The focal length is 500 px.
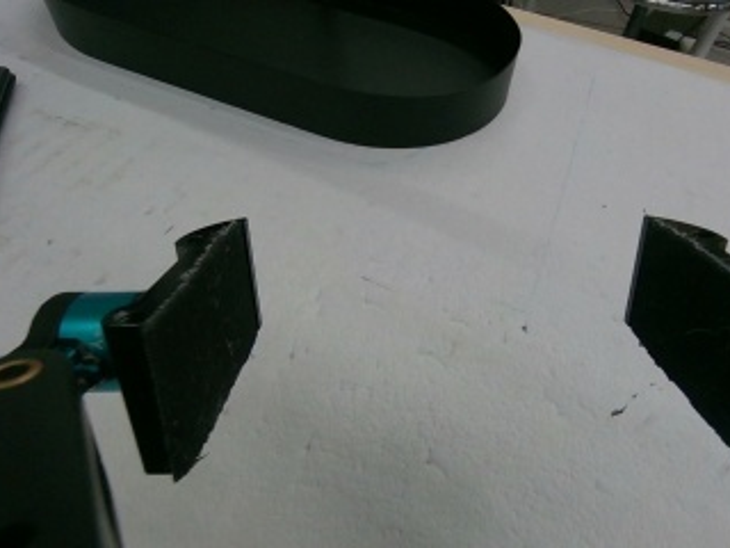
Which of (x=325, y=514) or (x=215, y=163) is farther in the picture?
(x=215, y=163)

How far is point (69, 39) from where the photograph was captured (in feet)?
0.966

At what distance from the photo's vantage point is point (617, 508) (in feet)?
0.469

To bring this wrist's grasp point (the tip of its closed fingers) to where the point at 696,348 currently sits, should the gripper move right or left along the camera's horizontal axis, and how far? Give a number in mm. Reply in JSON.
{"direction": "right", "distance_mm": 41}

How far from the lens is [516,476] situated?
149 millimetres

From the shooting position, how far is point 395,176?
0.236m

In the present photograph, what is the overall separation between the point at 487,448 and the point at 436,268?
0.245 ft

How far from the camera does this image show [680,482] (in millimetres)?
148

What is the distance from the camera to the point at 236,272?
0.325ft

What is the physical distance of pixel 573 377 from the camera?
0.559 feet

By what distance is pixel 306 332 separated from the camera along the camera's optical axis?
180 millimetres

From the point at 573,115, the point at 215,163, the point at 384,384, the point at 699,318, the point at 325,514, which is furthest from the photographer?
the point at 573,115

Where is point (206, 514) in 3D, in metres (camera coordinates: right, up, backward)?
(-0.044, -0.067, -0.142)

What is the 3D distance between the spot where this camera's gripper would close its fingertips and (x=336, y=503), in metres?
0.073

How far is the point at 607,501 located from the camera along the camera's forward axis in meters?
0.144

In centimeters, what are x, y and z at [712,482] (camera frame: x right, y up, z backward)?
(11.0, -6.6, -14.8)

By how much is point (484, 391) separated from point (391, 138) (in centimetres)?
13.6

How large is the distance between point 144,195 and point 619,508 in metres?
0.216

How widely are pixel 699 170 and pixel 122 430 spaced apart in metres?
0.286

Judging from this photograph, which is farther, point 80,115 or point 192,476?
point 80,115

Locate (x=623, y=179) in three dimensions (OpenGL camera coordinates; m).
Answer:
(0.132, 0.048, -0.242)

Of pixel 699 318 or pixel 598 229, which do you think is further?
pixel 598 229

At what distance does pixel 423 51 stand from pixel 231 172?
15.9 centimetres

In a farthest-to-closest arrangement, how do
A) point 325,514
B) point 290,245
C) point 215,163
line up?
point 215,163
point 290,245
point 325,514

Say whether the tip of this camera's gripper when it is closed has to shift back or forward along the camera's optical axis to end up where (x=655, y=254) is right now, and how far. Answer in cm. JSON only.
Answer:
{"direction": "back", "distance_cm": 1.7}

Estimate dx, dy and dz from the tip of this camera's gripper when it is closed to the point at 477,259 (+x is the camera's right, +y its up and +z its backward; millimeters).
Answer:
(30, 13, -93)

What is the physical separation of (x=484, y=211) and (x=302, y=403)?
0.390 feet
